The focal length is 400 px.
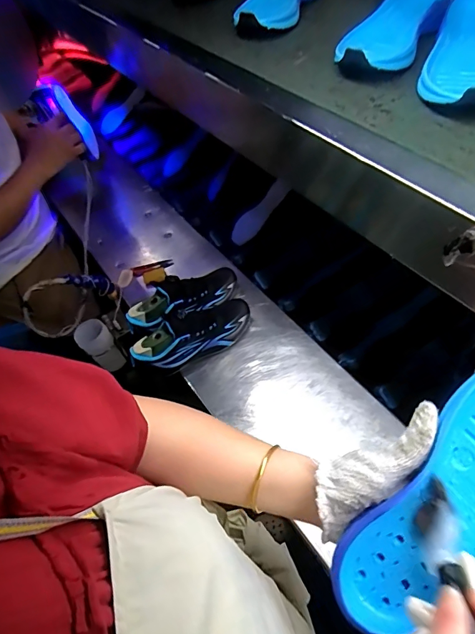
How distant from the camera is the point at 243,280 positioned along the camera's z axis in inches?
35.66

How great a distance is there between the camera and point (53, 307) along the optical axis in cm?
113.3

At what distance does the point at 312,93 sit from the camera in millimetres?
493

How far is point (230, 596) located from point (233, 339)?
574 millimetres

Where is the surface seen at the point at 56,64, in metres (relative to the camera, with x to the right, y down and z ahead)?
(-0.792, -1.105, 1.823)

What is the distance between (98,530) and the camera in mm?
214

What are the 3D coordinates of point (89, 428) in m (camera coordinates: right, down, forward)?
(-0.101, 0.077, 0.277)

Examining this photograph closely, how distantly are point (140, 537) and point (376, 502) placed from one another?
179 millimetres

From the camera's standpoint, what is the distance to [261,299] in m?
0.854

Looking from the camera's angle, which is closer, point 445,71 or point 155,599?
point 155,599

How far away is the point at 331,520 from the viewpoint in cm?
31.6

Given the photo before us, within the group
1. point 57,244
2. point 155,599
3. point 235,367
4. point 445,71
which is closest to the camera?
point 155,599

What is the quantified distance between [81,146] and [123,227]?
208 millimetres

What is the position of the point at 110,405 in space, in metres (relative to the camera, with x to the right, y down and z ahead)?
(-0.097, 0.068, 0.310)

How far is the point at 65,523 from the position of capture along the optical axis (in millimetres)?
207

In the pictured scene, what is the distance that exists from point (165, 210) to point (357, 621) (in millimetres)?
1003

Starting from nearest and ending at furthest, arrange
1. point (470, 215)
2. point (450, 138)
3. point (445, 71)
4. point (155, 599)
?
1. point (155, 599)
2. point (470, 215)
3. point (450, 138)
4. point (445, 71)

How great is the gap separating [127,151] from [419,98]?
3.582 feet

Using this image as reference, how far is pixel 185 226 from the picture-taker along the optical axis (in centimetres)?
104.9

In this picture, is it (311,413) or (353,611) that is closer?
(353,611)

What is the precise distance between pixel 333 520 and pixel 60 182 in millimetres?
1149

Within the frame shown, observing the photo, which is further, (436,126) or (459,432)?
(436,126)

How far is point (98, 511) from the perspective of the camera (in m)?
0.220
